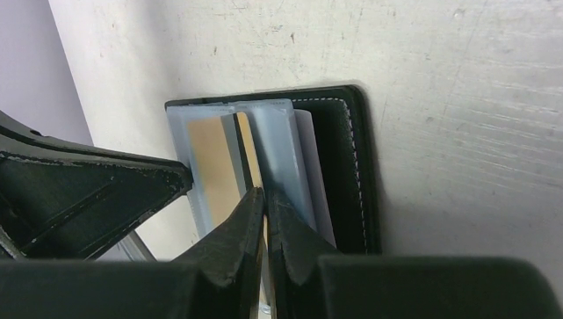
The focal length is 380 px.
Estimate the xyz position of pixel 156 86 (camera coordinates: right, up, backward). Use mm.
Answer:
(-80, 47, -241)

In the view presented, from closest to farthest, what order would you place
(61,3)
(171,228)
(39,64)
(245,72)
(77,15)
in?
(245,72), (171,228), (77,15), (61,3), (39,64)

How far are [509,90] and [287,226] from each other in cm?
6.0

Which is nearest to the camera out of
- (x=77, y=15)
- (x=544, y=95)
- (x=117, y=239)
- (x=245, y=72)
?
(x=544, y=95)

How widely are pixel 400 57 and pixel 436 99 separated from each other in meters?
0.013

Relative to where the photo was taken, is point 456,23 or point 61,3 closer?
point 456,23

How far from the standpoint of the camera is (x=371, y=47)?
96 mm

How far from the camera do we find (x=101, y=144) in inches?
20.02

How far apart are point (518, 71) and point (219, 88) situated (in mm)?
125

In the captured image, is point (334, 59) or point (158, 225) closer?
point (334, 59)

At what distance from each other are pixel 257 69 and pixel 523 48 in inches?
3.57

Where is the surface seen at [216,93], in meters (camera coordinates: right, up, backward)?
(-0.030, 0.030, -0.175)

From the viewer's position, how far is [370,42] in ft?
0.314

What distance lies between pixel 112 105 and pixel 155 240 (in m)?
0.151

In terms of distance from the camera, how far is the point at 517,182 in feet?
0.255

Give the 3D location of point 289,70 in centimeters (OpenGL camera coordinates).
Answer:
(0.2, 2.9, -12.5)

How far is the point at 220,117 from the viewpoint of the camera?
0.162 m

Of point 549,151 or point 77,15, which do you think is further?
point 77,15

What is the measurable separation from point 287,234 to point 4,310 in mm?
71

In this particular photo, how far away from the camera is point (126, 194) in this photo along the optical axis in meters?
0.190

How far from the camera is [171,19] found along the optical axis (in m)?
0.188

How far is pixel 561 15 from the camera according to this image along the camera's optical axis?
0.063 metres

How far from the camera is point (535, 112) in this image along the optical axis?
0.071 meters
